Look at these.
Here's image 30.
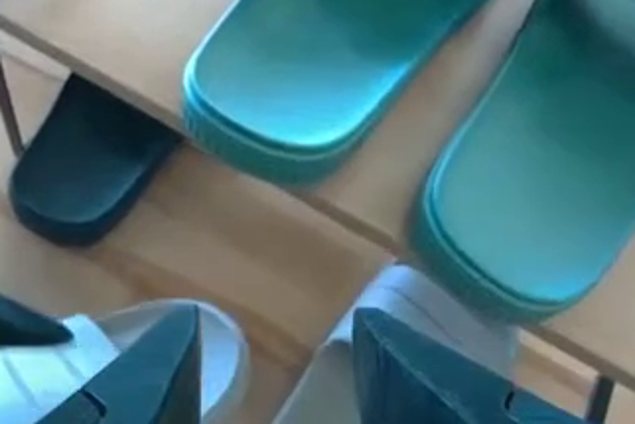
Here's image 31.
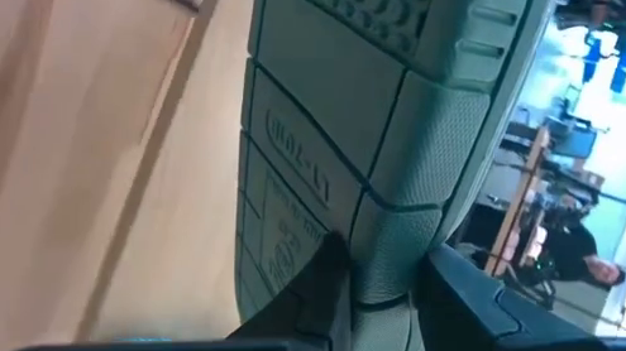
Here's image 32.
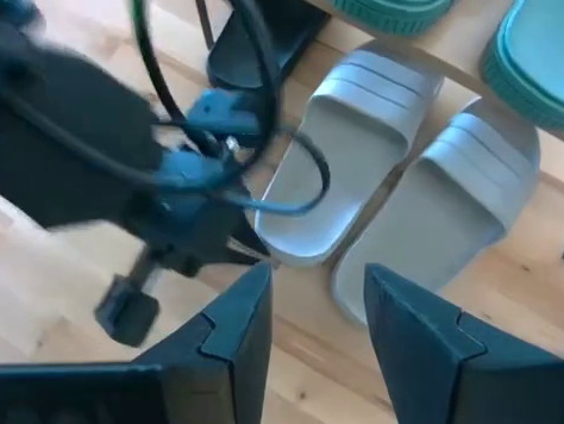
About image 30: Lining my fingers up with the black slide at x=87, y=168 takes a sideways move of 4.1 inches left.
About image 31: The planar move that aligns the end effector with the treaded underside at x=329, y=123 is 0.6 inches left and 1.3 inches up.
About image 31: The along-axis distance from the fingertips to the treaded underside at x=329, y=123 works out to 0.3 inches.
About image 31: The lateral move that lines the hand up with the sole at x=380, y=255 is 0.2 inches left.
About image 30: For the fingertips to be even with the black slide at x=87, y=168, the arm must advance 12.0 inches.
